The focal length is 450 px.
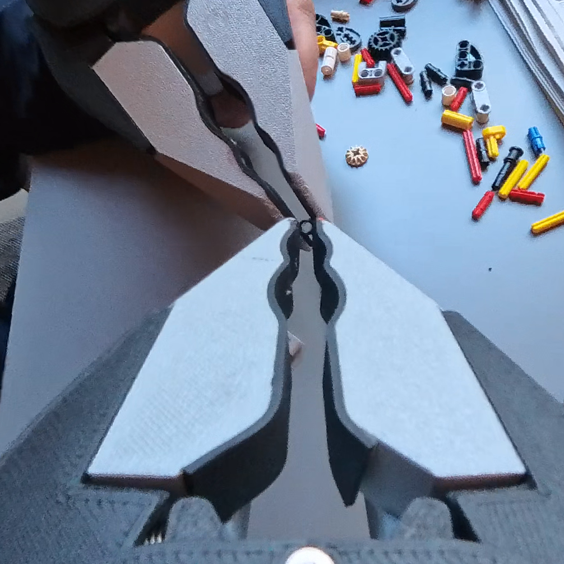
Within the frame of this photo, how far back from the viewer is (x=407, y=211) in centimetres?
23.3

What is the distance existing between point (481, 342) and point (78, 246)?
0.259 meters

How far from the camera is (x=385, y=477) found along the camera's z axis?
68 mm

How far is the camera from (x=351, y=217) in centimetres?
24.1

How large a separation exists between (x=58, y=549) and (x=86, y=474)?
10 mm

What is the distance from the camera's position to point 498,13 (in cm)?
26.2

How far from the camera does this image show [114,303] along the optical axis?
0.858ft

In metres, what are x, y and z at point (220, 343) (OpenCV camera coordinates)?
(-0.012, 0.012, 0.088)

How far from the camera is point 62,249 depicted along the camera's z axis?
0.288 meters

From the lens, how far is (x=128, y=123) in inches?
6.47

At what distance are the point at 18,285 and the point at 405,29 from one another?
287mm

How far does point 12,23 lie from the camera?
279 millimetres

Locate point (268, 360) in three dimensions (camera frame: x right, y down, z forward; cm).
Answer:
(-0.2, 1.4, 8.4)

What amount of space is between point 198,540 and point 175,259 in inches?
8.44

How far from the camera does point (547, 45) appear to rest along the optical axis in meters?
0.231

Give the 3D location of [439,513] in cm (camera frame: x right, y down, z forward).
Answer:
(2.1, 3.0, 5.9)
